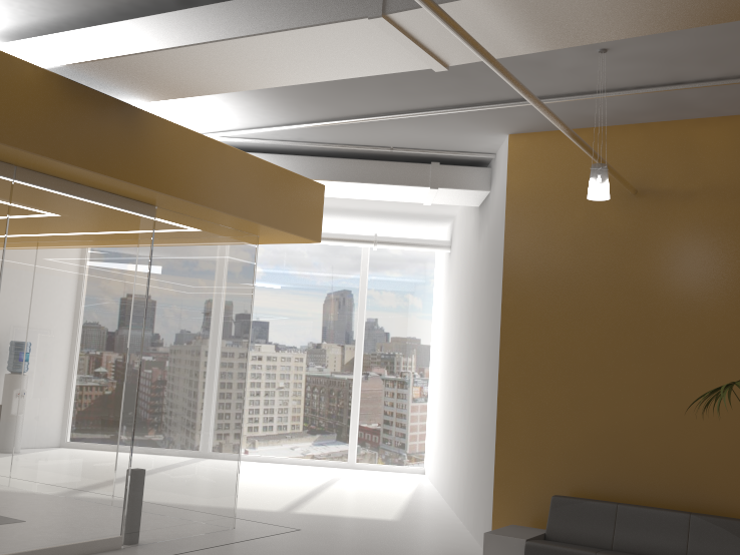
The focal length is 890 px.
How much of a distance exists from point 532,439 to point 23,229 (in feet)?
17.6

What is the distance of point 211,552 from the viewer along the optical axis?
850cm

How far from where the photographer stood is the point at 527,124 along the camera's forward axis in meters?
9.39

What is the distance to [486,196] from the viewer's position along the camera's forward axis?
11.2 m

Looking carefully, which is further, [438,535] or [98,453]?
[438,535]

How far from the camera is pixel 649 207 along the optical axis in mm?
8969

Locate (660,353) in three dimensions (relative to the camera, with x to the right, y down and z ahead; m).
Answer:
(2.80, 0.73, 8.75)

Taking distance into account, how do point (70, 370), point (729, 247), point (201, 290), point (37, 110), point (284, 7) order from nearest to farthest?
point (284, 7)
point (37, 110)
point (70, 370)
point (729, 247)
point (201, 290)

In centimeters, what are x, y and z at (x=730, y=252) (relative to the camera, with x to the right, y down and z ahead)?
(340, -24, 856)

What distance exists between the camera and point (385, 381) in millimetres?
17490

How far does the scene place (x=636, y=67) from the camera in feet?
24.9

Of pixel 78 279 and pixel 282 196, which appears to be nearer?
pixel 78 279

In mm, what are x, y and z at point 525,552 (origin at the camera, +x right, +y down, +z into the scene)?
(1375, 2433, 8027)

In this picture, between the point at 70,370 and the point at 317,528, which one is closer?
the point at 70,370

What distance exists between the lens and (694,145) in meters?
8.84

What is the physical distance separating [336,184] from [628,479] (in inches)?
190

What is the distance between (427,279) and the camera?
698 inches

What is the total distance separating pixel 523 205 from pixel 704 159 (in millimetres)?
1842

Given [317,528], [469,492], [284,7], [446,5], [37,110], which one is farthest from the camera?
[469,492]

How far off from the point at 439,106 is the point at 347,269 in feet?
29.5

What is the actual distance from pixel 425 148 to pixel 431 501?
18.5 ft

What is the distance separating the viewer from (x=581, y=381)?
29.8ft

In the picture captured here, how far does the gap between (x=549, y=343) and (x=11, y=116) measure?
18.5 feet
